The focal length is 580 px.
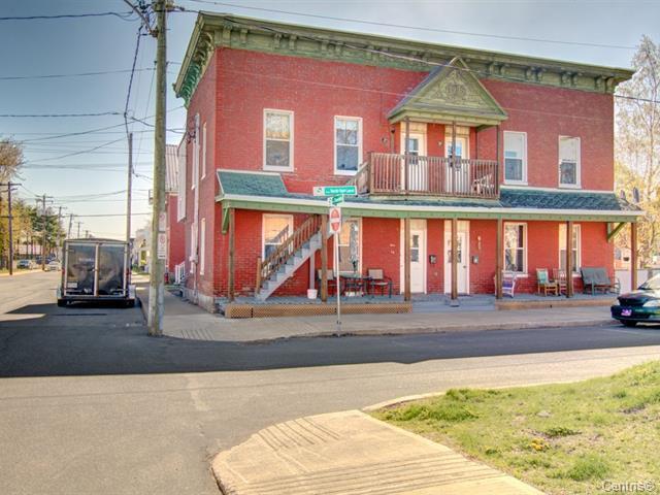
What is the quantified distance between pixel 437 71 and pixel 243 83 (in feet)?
22.0

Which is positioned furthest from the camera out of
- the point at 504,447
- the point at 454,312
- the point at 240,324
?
the point at 454,312

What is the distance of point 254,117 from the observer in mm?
18516

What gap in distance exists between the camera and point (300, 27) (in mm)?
18641

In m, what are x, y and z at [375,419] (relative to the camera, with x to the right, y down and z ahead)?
(0.50, 1.89, 6.32)

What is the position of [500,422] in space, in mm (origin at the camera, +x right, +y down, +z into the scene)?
(1720, 1761, 5797)

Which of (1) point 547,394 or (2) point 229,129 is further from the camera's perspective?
(2) point 229,129

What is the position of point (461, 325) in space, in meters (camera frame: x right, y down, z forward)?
(3.44, 2.04, 15.05)

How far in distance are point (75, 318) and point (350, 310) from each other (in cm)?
823

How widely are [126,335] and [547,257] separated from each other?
51.8 ft

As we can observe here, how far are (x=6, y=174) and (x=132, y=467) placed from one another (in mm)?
64086

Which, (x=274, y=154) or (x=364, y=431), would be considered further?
(x=274, y=154)

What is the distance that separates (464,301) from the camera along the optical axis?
63.3 feet

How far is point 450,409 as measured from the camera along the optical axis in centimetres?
629

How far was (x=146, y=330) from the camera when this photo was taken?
14367 mm

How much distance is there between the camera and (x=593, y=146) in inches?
907

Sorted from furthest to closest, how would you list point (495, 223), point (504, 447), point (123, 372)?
point (495, 223), point (123, 372), point (504, 447)

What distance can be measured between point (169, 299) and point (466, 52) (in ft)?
50.4

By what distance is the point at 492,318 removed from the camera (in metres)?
16.7

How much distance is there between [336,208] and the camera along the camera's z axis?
13.9 metres

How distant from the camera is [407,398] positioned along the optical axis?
7.20m

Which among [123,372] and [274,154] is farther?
[274,154]

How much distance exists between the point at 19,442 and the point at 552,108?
2171 cm
